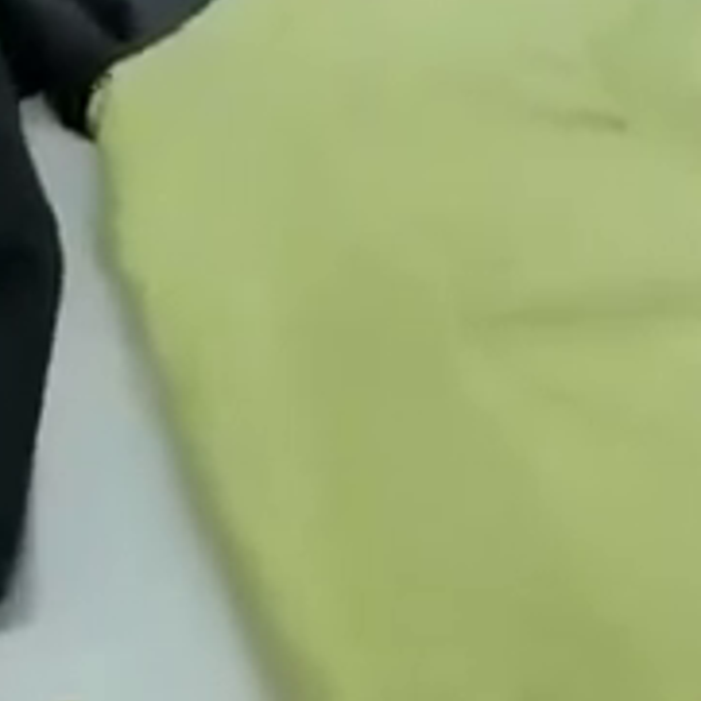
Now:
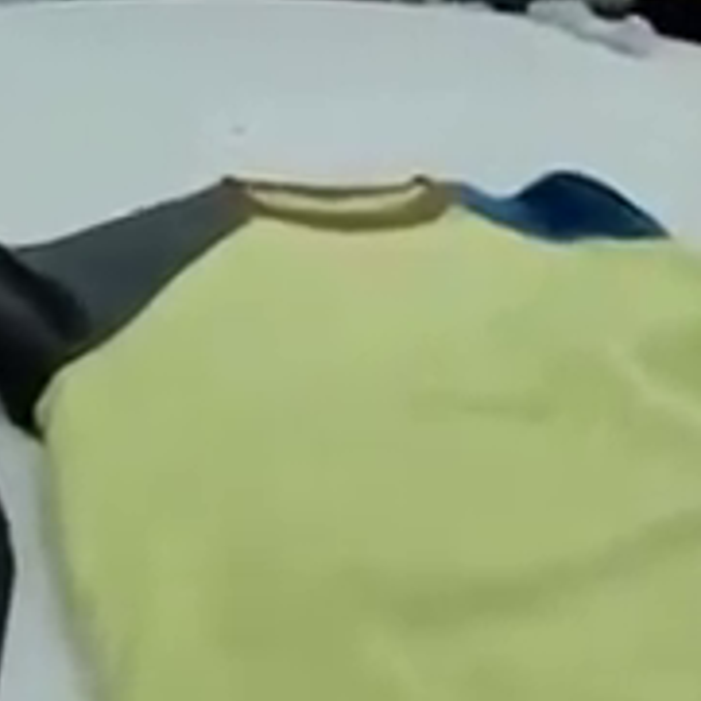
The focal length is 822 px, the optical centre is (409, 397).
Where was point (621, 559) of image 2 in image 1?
out of view
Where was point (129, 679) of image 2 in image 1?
[191, 385]
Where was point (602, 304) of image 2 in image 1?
[690, 33]
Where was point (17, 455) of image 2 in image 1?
[68, 156]
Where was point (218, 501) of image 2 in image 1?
[289, 198]
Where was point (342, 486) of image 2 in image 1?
[421, 186]
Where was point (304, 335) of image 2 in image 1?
[378, 37]
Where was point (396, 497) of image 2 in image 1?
[479, 202]
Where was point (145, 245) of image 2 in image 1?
out of view
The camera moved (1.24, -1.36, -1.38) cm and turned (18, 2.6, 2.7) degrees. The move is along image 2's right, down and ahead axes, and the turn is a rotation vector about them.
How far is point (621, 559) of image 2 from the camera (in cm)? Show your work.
In image 1: out of view, so can't triangulate
Depth by eye ≈ 25.1 cm
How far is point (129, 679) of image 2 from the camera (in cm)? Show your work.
In image 1: (191, 385)
Lens distortion: too large to triangulate
Depth by eye ≈ 18.7 cm
